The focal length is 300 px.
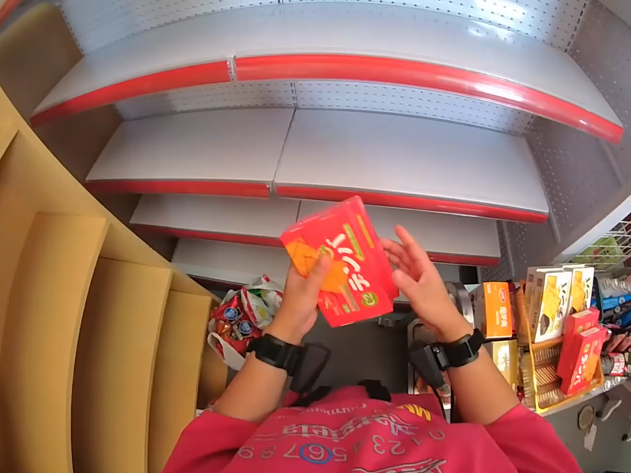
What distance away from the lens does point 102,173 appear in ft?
2.53

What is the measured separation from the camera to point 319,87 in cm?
72.2

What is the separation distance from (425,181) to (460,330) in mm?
405

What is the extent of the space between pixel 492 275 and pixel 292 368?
3.551 ft

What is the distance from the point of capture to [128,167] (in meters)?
0.78

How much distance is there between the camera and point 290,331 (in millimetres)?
362

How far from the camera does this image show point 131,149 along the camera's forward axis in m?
0.82

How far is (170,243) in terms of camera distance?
1326mm

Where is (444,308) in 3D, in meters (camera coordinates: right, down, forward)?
(0.154, 0.087, 0.324)

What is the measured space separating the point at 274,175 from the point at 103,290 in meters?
0.56

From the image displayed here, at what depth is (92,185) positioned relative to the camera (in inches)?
29.73

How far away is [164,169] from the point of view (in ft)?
2.44

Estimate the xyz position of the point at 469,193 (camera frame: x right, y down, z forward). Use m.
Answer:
(0.351, -0.100, 0.606)

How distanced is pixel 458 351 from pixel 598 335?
1.348ft

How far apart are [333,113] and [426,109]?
262 millimetres

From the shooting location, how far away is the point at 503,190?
0.59 meters

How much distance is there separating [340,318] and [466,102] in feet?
2.18

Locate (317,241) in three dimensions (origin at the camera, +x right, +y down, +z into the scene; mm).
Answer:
(2, 6, 343)
